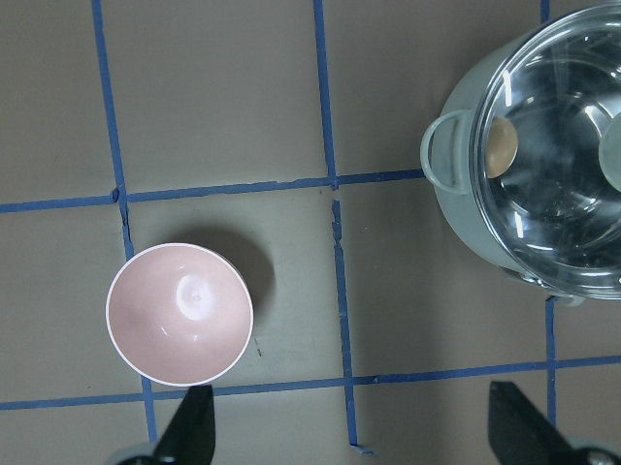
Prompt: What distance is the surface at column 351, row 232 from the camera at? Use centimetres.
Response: 51.4 centimetres

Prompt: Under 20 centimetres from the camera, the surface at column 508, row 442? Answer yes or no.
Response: yes

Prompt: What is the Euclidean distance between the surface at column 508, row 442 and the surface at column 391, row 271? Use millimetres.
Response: 391 millimetres

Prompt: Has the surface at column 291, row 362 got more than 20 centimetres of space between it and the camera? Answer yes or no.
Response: yes

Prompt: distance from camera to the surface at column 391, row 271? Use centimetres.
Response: 52.0 centimetres

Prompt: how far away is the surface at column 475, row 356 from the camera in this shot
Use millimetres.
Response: 532 millimetres

